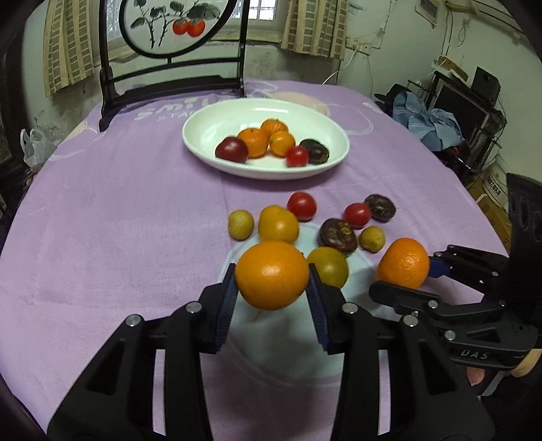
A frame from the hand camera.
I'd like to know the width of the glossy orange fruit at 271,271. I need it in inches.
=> 1.5 inches
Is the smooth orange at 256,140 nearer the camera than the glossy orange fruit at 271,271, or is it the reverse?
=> The glossy orange fruit
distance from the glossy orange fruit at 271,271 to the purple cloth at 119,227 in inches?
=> 7.4 inches
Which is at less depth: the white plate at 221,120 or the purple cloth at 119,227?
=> The purple cloth
